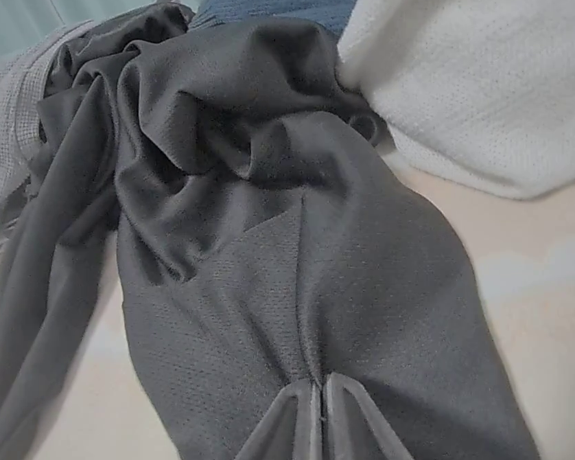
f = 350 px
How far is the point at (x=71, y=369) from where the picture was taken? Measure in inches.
About 5.7 inches
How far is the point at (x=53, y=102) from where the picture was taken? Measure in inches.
About 7.7 inches
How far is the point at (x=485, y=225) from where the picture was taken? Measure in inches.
About 4.6 inches
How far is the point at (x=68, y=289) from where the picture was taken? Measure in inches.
About 6.3 inches
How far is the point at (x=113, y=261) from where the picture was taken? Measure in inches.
About 7.3 inches
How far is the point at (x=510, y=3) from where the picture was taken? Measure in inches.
About 3.4 inches
